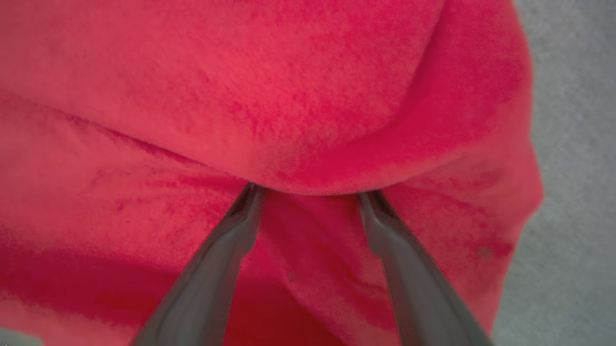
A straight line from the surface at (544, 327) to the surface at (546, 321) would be 0.4 centimeters long.
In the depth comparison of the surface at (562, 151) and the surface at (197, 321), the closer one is the surface at (197, 321).
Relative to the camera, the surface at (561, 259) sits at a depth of 11.0 centimeters.
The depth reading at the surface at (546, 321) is 11.9 centimeters.
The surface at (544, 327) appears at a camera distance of 12.0 centimeters.
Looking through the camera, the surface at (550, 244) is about 10.8 centimeters away.
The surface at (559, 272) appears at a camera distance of 11.2 centimeters.
